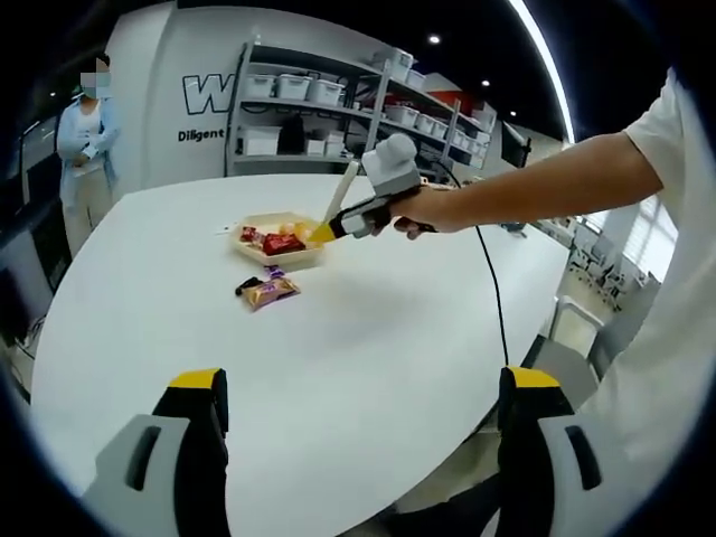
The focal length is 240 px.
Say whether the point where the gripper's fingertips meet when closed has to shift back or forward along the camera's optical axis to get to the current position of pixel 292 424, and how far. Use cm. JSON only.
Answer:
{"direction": "forward", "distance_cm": 6.9}

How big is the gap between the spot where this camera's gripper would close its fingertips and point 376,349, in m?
0.189

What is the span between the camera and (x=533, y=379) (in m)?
0.079

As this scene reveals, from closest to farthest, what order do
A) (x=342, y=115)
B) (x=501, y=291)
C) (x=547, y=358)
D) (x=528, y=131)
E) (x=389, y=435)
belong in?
(x=389, y=435) → (x=501, y=291) → (x=547, y=358) → (x=342, y=115) → (x=528, y=131)

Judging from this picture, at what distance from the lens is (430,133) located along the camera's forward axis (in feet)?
9.426

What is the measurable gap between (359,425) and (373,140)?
273.1 cm

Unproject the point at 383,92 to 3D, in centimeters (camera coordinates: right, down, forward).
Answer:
(22.4, -196.4, 209.4)

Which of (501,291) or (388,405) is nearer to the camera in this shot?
(388,405)

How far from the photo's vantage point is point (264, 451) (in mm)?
159

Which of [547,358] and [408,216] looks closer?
[408,216]

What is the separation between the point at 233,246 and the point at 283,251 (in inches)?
4.69

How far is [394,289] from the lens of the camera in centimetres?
43.0

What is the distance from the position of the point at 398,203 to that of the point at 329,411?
0.877ft

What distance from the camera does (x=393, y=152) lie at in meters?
0.274

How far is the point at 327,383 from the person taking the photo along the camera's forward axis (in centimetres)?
24.5

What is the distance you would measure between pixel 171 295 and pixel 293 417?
0.898 feet

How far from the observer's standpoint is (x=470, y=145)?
3.522 metres

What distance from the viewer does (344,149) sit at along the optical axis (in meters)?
2.538

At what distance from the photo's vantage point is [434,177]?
344.2 cm

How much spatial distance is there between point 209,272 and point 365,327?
0.288m

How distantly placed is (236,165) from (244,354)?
2.522m

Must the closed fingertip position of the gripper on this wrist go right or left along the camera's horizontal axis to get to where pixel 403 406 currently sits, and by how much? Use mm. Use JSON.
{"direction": "right", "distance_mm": 49}

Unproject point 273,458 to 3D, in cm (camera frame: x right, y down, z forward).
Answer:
(-8.4, 17.7, 15.6)

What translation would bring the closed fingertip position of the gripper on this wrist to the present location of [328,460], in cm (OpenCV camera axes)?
(-3.0, 13.1, 4.3)

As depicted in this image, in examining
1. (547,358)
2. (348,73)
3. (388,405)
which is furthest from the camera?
(348,73)

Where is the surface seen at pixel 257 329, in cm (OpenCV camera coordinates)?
(-14.1, 8.2, 28.7)

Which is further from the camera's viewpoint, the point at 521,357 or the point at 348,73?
the point at 348,73
